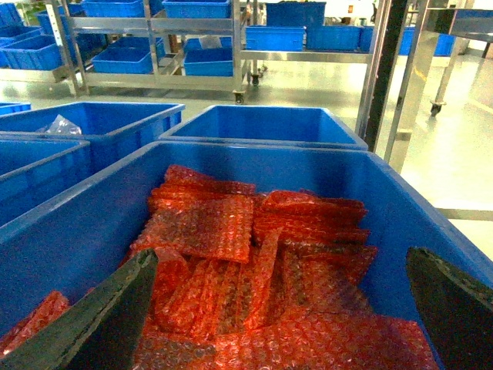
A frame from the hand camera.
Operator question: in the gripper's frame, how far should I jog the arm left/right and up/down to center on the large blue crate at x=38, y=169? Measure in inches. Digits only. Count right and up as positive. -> -11.2, -4.0
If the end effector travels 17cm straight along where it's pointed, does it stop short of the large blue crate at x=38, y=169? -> Yes
